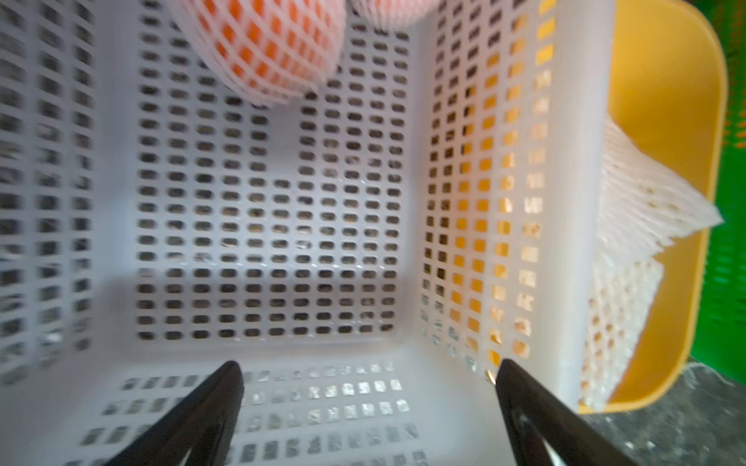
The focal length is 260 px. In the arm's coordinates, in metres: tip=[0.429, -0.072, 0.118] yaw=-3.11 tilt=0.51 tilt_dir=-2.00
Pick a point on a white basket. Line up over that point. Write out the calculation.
White basket: pixel (301, 240)
Going straight down, the gripper lands at: (333, 297)
Error right in the picture: about -0.023 m
Error up in the picture: about 0.040 m
Picture right, in the arm's axes = (cos(yaw), sin(yaw)) = (cos(-3.11), sin(-3.11)) = (-1.000, -0.032)
Picture up, in the arm's axes = (-sin(yaw), cos(yaw)) = (0.032, -1.000)
Move = error right * picture right + error up * picture up = -0.023 * (-1.000, -0.032) + 0.040 * (0.032, -1.000) = (0.024, -0.039) m
New position = tip + move = (0.429, -0.072) + (0.024, -0.039) = (0.453, -0.111) m
Length of the move = sqrt(0.024^2 + (-0.039)^2) = 0.046 m
Already lined up (within 0.02 m)? 0.046 >= 0.02, so no
